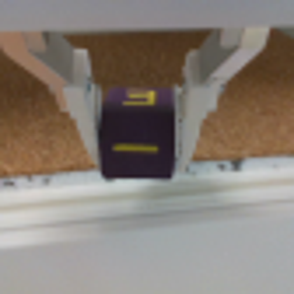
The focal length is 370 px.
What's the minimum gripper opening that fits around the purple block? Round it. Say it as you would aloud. Three centimetres.
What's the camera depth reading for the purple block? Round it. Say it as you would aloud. Seventeen centimetres.
